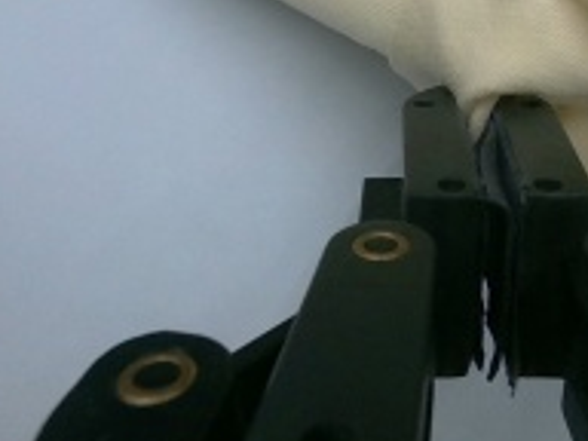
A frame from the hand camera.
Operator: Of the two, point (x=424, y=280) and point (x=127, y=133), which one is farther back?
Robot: point (x=127, y=133)
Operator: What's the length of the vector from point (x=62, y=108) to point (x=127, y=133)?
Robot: 1.9 cm
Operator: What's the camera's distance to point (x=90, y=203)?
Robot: 15.3 cm
